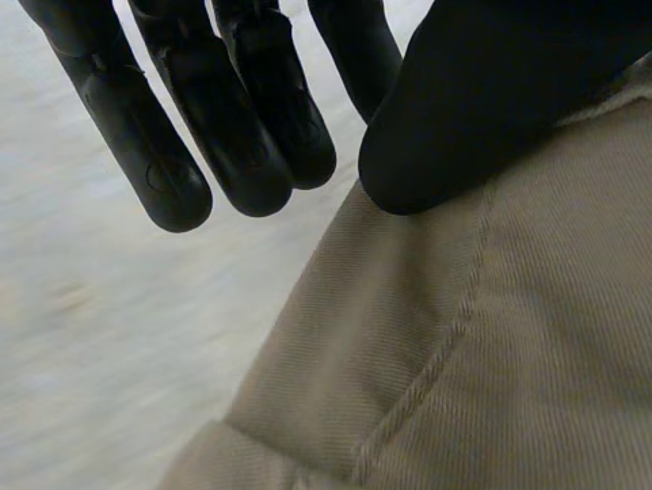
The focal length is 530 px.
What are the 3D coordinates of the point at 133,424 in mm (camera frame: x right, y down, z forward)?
(-179, 167, 499)

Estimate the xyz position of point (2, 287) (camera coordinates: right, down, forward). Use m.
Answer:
(-0.303, 0.039, 0.492)

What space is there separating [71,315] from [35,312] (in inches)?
1.23

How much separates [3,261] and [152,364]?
0.171 metres

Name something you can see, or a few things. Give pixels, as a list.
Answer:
- beige garment (522,367)

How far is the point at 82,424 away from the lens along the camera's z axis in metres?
0.488

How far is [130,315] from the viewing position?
0.517 metres

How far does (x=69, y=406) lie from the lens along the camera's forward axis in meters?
0.488

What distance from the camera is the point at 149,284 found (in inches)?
20.76

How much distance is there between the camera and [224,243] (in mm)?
555

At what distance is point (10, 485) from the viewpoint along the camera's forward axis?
46.5cm

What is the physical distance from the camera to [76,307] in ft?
1.659

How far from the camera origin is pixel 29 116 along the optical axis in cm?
52.8

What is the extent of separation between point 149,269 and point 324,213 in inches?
7.64

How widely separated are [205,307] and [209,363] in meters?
0.055
